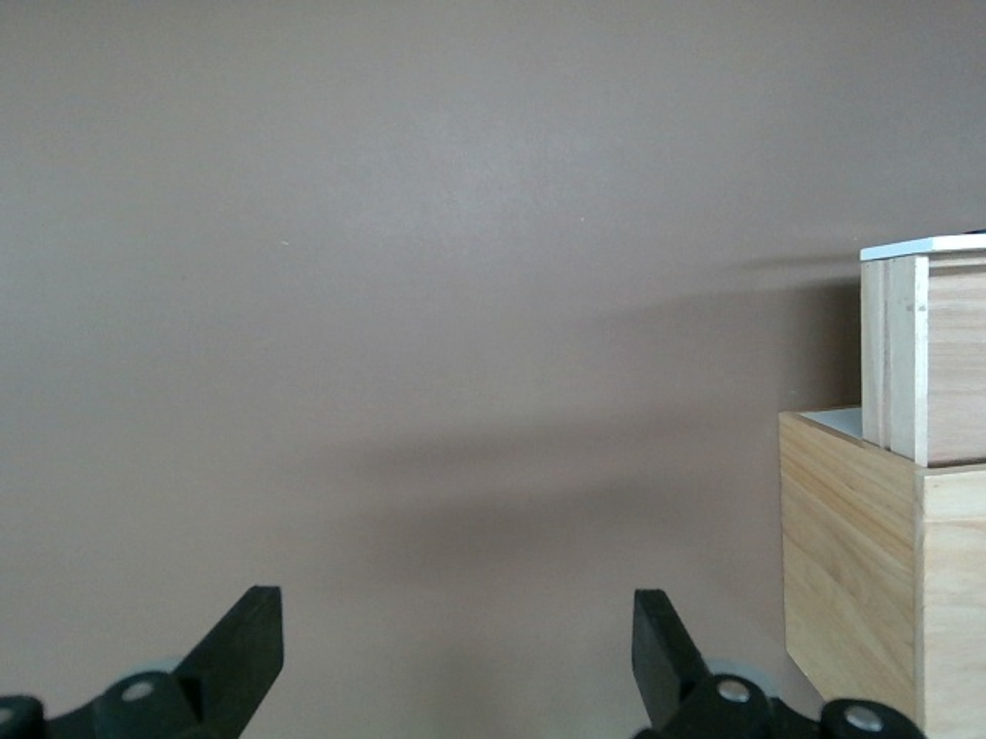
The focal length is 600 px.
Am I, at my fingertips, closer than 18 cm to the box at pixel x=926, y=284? No
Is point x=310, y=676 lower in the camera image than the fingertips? Yes
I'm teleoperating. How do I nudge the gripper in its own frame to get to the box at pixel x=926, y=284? Right by 29.1 cm, up by 10.3 cm, forward by 23.3 cm
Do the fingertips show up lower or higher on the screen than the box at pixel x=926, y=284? Lower
